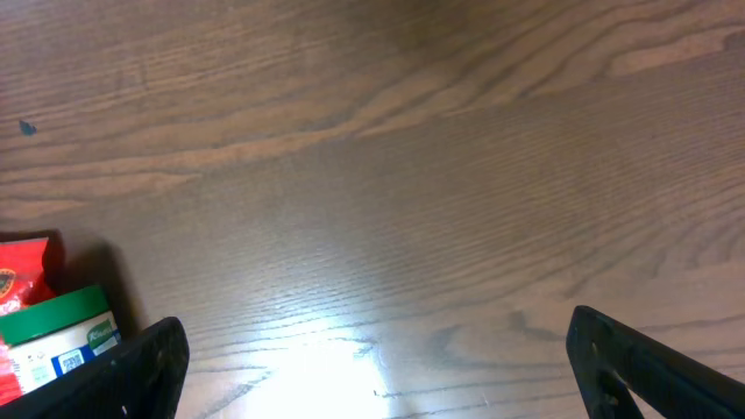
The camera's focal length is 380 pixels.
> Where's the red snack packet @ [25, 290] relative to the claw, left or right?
left
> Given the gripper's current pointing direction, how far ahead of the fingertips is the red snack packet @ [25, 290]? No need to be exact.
roughly 7 inches
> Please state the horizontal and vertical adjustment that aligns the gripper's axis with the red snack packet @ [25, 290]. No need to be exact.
left by 11 inches, down by 5 inches
